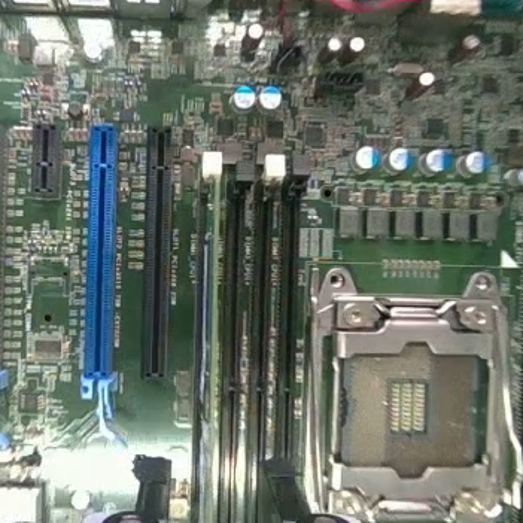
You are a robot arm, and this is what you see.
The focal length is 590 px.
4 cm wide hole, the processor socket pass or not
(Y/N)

N

